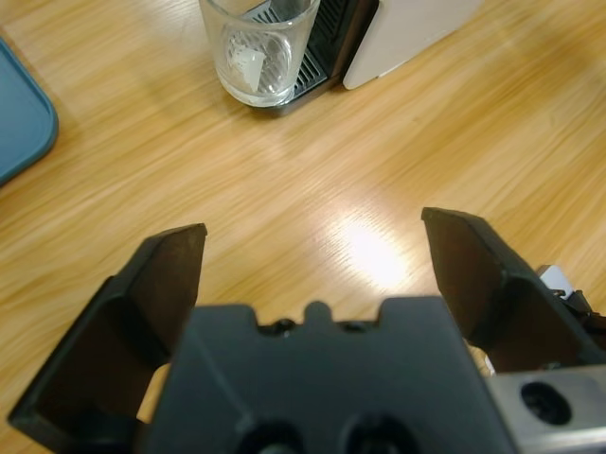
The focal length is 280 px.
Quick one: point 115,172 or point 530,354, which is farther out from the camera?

point 115,172

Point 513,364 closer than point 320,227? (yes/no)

yes

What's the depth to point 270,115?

roughly 25.8 centimeters

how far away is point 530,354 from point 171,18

roughly 34.0 centimeters

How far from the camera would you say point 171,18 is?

roughly 24.6 centimeters

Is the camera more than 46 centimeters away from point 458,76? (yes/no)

no

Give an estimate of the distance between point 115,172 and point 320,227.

roughly 17.6 centimeters

